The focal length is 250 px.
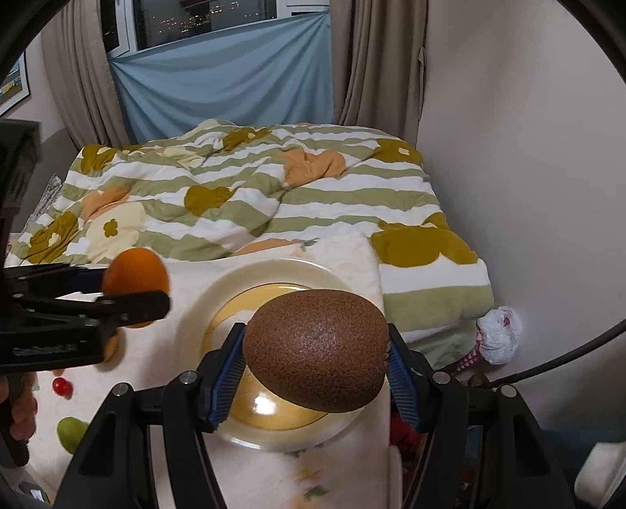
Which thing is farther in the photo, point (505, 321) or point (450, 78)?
point (450, 78)

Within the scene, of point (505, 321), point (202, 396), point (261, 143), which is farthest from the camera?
point (261, 143)

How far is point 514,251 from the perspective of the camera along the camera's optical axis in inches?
20.42

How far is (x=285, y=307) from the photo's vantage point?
96 mm

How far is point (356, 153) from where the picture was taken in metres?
0.84

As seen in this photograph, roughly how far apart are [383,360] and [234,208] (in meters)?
0.57

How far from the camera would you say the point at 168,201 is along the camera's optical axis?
2.219ft

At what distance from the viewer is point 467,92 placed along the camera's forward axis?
23.73 inches

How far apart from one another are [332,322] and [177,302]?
0.867 feet

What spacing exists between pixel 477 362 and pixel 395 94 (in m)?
1.25

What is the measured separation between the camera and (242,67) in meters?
1.03

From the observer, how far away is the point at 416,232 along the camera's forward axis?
0.48 m

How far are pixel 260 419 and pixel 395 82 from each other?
4.511 ft

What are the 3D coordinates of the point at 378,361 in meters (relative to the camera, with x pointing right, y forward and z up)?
(0.024, 0.084, -0.039)

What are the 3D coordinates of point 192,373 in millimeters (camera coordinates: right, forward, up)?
(-41, 70, -40)

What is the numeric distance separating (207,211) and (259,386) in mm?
518

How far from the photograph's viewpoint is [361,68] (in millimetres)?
923

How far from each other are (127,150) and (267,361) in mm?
1518

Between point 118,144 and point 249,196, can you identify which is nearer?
point 249,196

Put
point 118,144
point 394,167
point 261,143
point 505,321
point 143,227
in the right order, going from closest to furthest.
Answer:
point 505,321, point 143,227, point 394,167, point 261,143, point 118,144

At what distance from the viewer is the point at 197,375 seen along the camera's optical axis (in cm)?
6.9

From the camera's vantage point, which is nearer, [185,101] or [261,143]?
[261,143]

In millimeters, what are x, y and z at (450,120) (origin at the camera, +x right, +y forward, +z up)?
(539, 760, 535)
